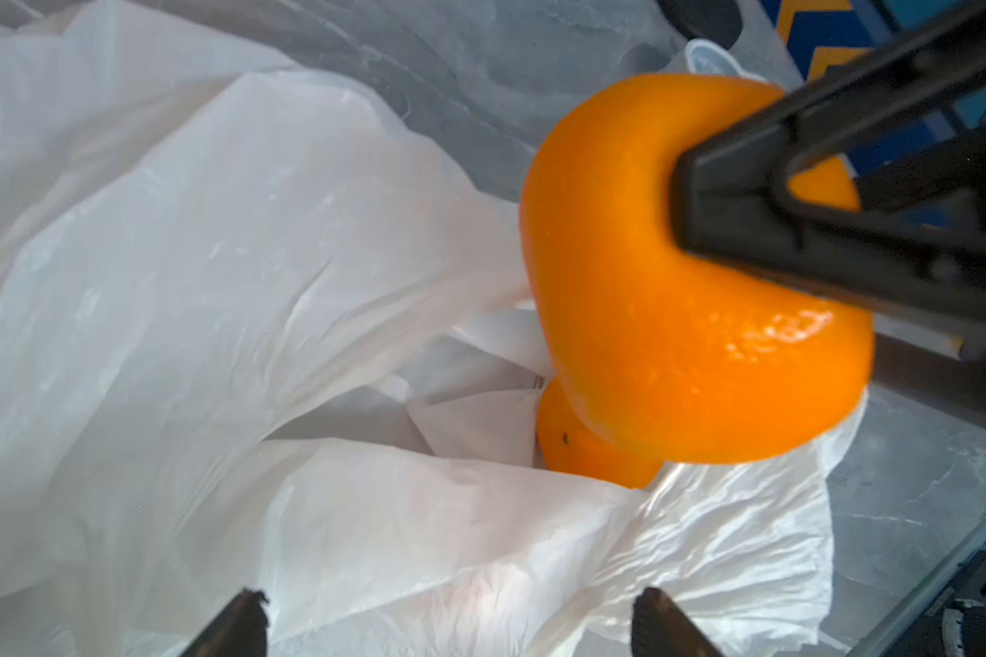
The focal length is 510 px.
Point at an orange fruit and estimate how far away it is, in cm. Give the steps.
Pixel: (708, 365)
Endpoints: (611, 87), (758, 459)
Size in the image = √((758 − 611)² + (459 − 87)²) = 400 px
Real size ≈ 7.1 cm
Depth = focal length × real size ÷ size in the image = 510 × 7.1 ÷ 400 = 9.1 cm
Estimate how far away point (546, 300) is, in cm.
10.1
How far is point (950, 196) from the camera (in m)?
0.11
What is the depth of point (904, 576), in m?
0.41
